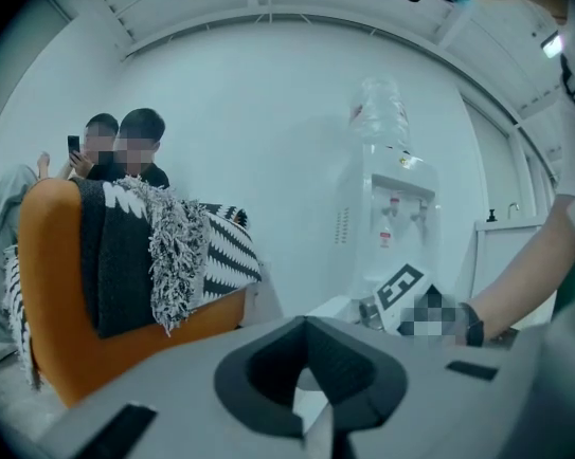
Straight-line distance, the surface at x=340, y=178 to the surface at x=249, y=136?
0.517 metres

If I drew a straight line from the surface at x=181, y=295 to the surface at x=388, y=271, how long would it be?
0.482 metres

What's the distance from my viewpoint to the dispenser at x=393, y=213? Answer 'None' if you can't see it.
0.375 metres

